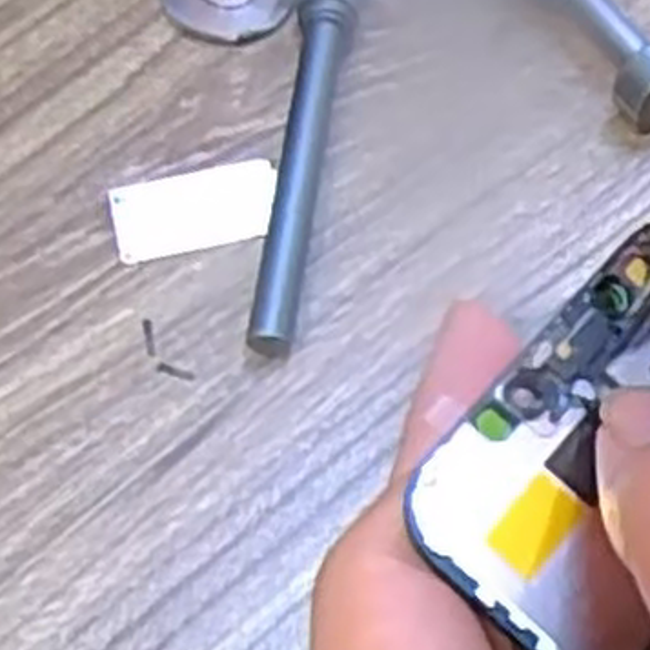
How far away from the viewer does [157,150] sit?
261mm

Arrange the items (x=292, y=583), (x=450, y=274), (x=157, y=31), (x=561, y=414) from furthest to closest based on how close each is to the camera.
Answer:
1. (x=157, y=31)
2. (x=450, y=274)
3. (x=292, y=583)
4. (x=561, y=414)

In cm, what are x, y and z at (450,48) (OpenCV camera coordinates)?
(2.6, -5.7, 27.2)

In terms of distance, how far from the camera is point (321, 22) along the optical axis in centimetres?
26.3

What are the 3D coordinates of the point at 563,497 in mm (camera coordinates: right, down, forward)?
(32, 23, 180)

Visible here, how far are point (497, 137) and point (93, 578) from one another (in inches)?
4.44

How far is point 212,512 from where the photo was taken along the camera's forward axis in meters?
0.226

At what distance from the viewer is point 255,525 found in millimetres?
225

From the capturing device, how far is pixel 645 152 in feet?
0.848

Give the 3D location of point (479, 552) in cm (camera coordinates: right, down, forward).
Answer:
(2.0, 2.9, 17.6)

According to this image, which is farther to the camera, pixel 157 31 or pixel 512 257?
pixel 157 31

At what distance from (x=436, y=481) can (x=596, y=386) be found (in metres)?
0.027

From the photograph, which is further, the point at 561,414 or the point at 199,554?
the point at 199,554

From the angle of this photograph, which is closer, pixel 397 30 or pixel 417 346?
pixel 417 346

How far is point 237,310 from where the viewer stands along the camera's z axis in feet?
0.801

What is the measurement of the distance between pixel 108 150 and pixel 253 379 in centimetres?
5.8

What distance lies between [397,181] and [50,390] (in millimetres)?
76

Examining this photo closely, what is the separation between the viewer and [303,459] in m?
0.230

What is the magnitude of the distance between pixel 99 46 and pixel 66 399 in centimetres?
8.0

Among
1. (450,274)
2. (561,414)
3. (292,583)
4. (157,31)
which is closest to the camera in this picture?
(561,414)

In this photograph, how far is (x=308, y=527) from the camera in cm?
22.4

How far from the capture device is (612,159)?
0.259m
